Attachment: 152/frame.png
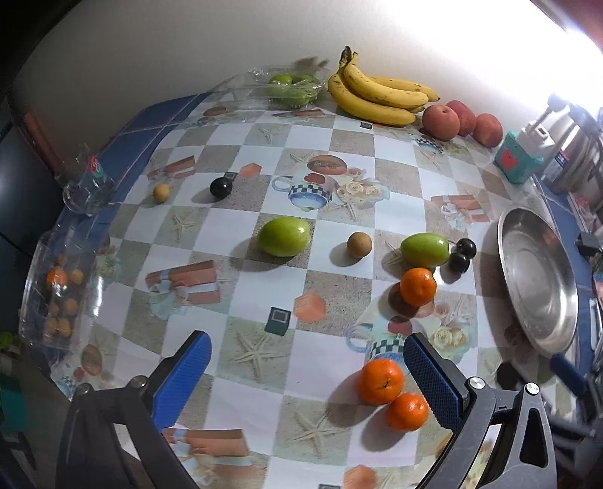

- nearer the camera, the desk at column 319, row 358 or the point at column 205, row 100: desk at column 319, row 358
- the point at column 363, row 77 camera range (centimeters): 30
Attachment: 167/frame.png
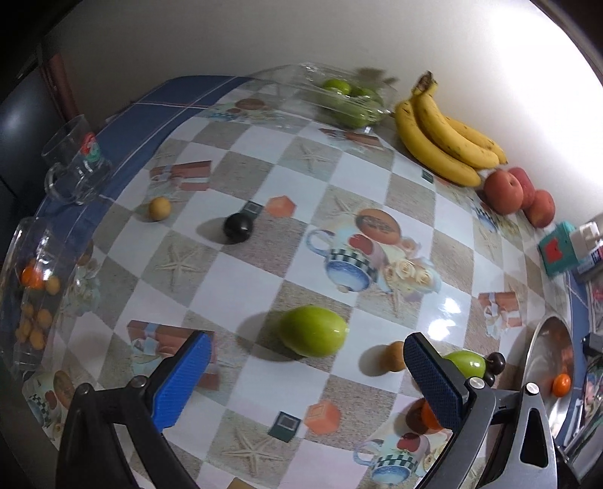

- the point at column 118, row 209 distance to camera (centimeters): 21
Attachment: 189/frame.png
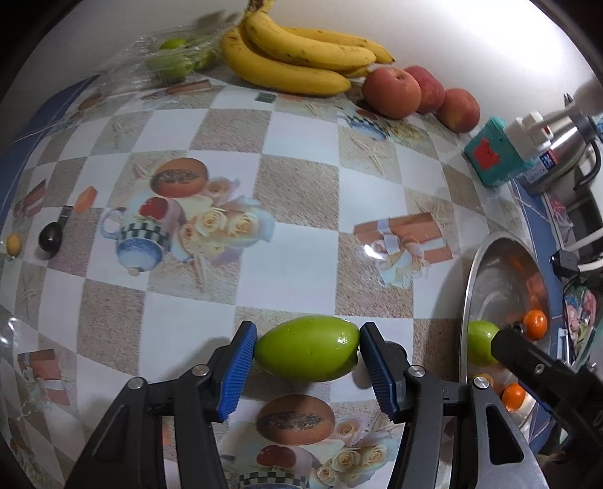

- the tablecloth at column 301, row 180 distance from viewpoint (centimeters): 17
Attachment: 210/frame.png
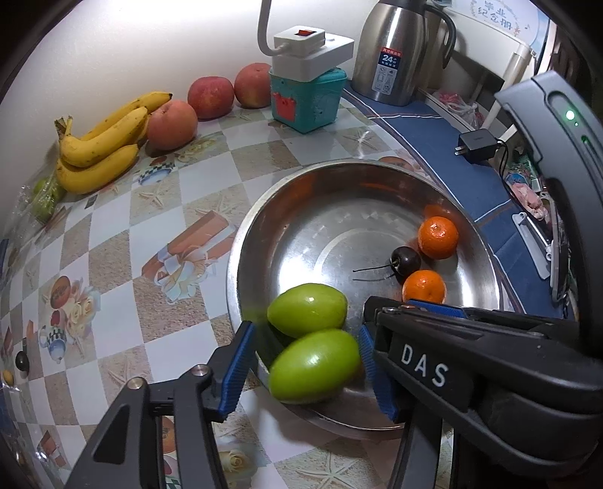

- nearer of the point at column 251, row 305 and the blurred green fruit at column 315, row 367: blurred green fruit at column 315, row 367
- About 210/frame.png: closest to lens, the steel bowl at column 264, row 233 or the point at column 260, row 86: steel bowl at column 264, row 233
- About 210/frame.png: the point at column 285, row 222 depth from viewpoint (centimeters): 19
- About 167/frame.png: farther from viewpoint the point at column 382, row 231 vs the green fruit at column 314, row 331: point at column 382, row 231
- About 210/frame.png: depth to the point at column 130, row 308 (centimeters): 16
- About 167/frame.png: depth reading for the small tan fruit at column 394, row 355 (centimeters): 16
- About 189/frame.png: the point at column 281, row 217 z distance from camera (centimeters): 16
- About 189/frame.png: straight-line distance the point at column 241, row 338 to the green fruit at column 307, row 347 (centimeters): 3
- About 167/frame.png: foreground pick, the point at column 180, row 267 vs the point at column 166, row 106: point at column 180, row 267
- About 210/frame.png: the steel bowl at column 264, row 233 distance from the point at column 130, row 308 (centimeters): 14
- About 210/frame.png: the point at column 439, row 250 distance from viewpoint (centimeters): 18
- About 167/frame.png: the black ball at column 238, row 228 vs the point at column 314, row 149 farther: point at column 314, row 149
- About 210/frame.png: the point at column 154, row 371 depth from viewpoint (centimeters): 14
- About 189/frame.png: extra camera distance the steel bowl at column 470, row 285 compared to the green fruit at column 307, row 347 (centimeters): 4
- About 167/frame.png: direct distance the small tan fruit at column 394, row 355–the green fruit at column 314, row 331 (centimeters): 7
